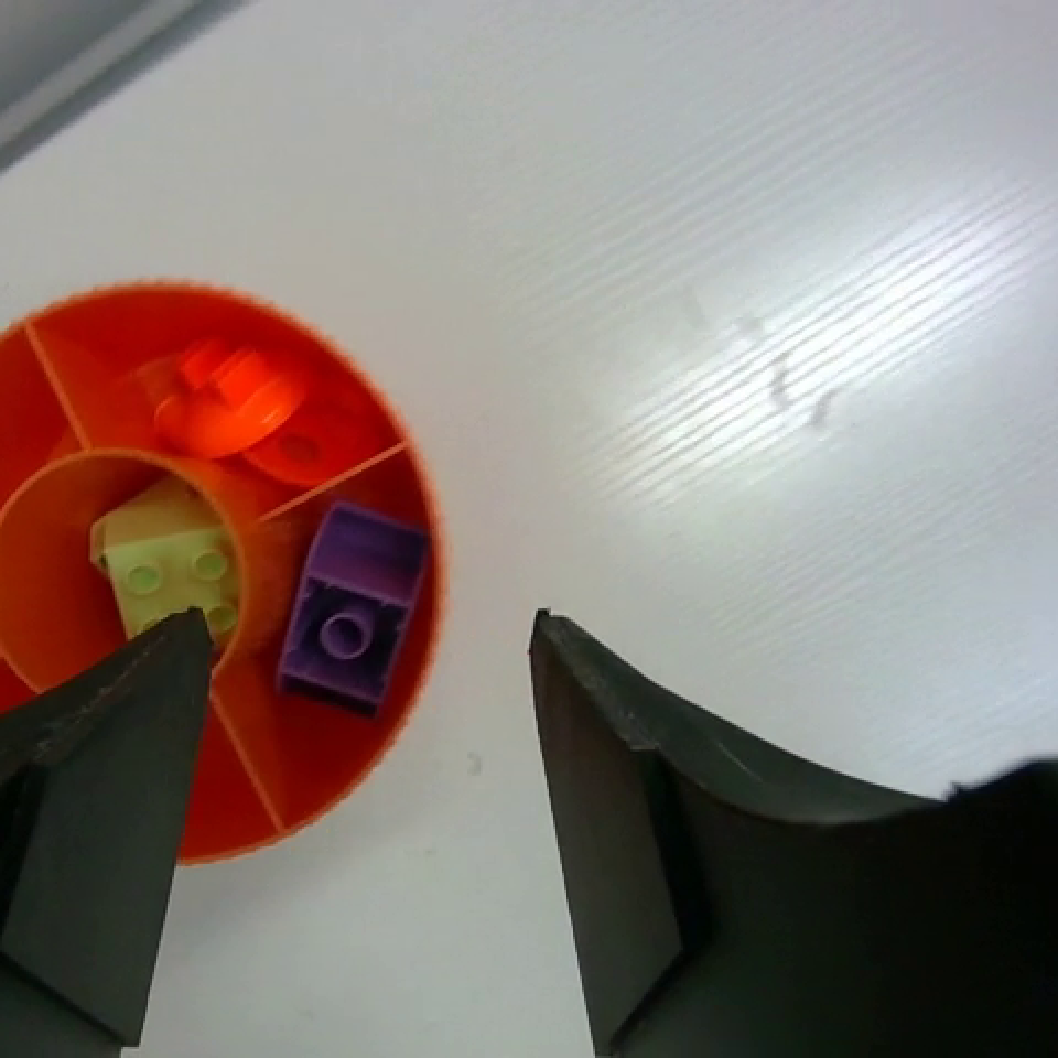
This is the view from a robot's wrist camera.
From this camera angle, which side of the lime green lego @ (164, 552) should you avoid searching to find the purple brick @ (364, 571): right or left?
Left.
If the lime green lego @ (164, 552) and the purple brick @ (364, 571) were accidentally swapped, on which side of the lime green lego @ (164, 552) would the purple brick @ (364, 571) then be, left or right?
Left.
